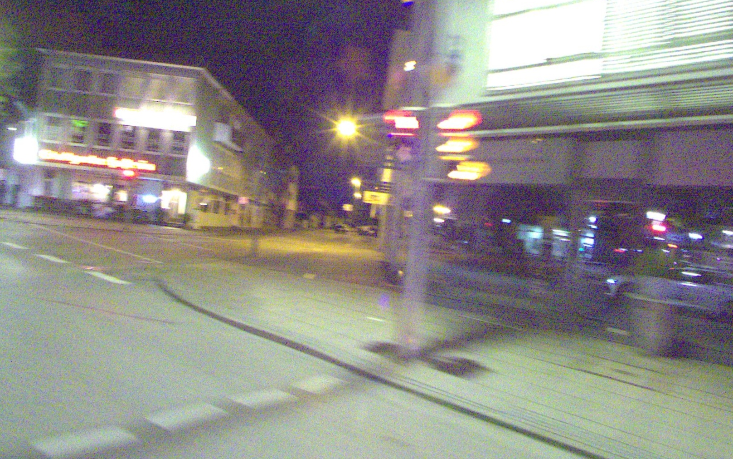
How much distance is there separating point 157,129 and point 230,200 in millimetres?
12600

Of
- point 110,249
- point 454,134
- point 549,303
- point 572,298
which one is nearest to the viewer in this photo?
point 454,134

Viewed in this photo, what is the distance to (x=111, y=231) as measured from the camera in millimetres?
23146

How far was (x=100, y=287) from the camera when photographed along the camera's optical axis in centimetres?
814

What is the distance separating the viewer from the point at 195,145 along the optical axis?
29.9 meters

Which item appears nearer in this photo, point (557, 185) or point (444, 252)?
point (557, 185)

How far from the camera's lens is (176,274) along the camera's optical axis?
10178 mm

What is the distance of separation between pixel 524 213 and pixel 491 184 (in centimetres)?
578

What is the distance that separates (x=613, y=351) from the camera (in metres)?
6.66

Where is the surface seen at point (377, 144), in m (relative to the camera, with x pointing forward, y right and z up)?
(11.36, 0.28, 2.07)

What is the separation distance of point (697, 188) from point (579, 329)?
2.80 metres

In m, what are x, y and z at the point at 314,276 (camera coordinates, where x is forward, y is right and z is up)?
(12.61, -1.45, -1.28)

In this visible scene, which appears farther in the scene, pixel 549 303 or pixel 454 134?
pixel 549 303

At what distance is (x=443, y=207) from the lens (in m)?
10.0

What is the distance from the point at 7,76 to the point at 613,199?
3318 cm

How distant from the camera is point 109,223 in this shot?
2783cm

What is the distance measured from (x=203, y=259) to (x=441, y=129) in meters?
11.1

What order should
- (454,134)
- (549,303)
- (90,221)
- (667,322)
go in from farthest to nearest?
(90,221)
(549,303)
(667,322)
(454,134)

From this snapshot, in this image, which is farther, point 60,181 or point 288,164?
point 288,164

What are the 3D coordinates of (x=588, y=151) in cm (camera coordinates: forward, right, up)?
(775, 388, 131)

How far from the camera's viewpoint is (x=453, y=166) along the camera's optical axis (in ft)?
16.8

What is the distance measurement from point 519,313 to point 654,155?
341cm

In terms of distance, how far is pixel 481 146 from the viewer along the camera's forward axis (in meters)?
9.16
